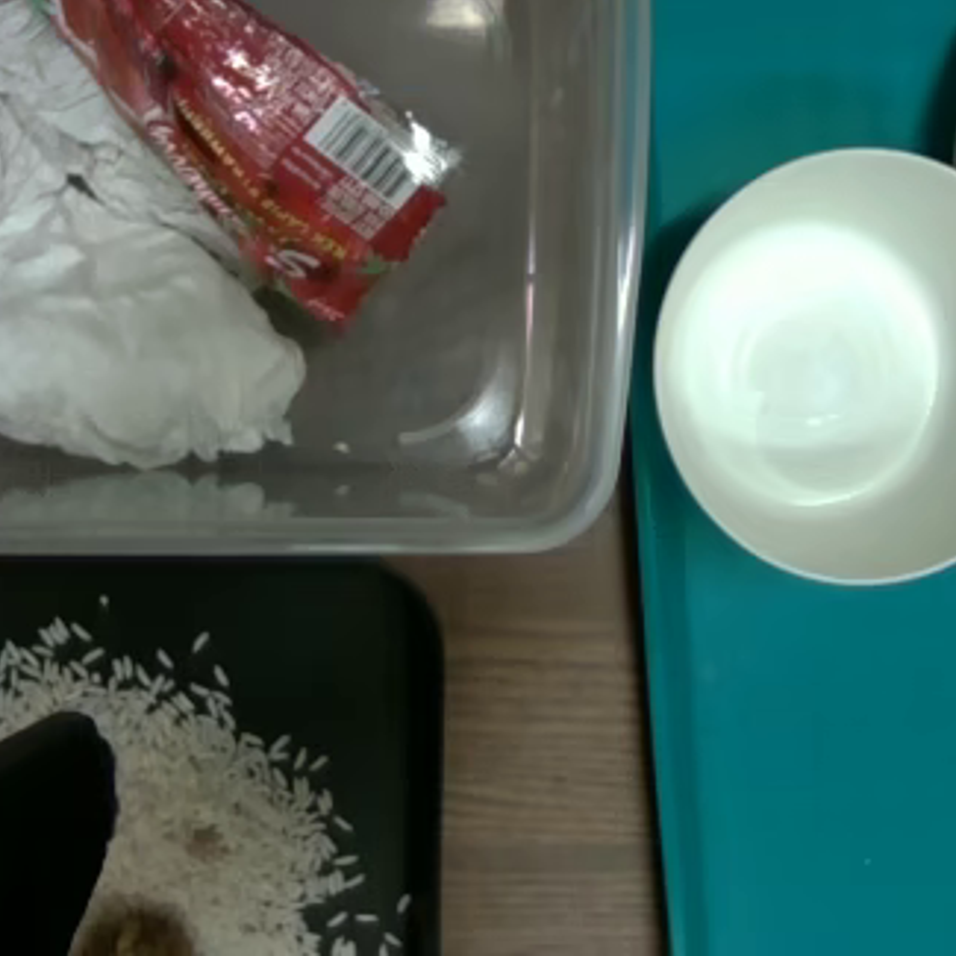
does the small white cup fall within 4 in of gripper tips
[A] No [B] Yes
[A] No
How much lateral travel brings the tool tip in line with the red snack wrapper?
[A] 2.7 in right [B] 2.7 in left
[B] 2.7 in left
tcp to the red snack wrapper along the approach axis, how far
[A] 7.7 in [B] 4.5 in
[A] 7.7 in
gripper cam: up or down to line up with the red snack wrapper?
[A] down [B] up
[B] up
